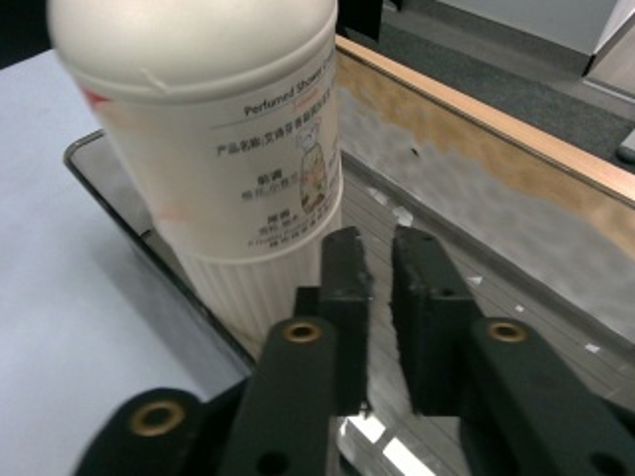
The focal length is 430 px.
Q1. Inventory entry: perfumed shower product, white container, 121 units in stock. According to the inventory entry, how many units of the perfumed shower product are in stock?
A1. The inventory entry states that 121 units are in stock.

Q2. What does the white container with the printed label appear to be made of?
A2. The white container appears to be made of plastic.

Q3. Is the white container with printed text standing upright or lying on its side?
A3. Standing upright

Q4. 4 centimetres: is the bottle near (217, 139) farther than that from the camera?
A4. Yes.

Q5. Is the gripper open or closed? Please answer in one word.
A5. Open

Q6. How far do you reckon the surface at (594, 30) is from the bottle near (217, 139)? No need to be exact. Don't use digits.
A6. One hundred sixty centimetres.

